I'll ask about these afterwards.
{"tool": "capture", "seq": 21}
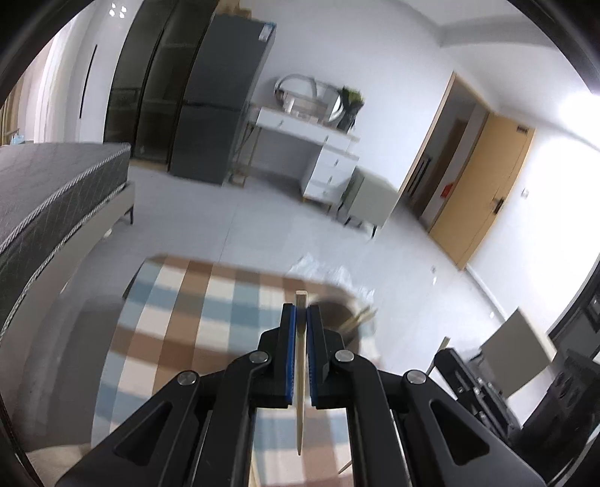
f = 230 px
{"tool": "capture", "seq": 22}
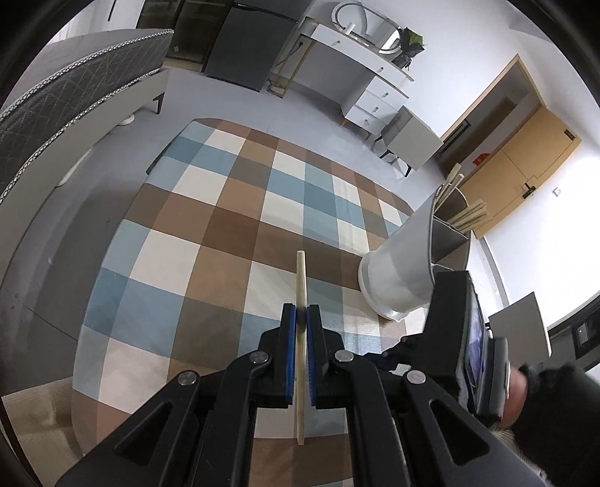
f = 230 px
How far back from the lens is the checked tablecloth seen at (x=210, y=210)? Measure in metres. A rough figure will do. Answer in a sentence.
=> Seen from the camera, the checked tablecloth seen at (x=210, y=210) lies at a depth of 0.3 m.
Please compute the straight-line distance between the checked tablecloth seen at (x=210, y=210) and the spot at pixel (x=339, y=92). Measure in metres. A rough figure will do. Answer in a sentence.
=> The distance from the checked tablecloth seen at (x=210, y=210) to the spot at pixel (x=339, y=92) is 2.2 m.
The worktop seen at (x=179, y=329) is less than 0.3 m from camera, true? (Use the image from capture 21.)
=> nope
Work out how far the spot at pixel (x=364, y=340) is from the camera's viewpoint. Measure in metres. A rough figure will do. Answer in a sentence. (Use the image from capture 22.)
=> The estimated depth of the spot at pixel (x=364, y=340) from the camera is 0.3 m.
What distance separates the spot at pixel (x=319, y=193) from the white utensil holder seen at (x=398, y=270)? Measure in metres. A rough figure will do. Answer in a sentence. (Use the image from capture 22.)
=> The Euclidean distance from the spot at pixel (x=319, y=193) to the white utensil holder seen at (x=398, y=270) measures 0.2 m.
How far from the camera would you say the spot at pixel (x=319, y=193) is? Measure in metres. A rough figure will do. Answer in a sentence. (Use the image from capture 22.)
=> The camera is separated from the spot at pixel (x=319, y=193) by 0.4 m.
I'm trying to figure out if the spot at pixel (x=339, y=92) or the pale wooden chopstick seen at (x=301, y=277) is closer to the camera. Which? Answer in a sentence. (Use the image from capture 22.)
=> Of the spot at pixel (x=339, y=92) and the pale wooden chopstick seen at (x=301, y=277), the shallower in depth is the pale wooden chopstick seen at (x=301, y=277).
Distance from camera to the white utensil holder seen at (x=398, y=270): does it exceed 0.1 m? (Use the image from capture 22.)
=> yep
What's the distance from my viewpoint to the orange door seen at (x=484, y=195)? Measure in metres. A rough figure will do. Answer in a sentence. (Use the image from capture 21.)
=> From where the picture was taken, the orange door seen at (x=484, y=195) is about 2.0 m away.
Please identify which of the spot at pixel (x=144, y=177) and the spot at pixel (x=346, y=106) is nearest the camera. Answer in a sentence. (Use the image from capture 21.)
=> Depth-wise, of the spot at pixel (x=144, y=177) and the spot at pixel (x=346, y=106), the nearer is the spot at pixel (x=144, y=177).
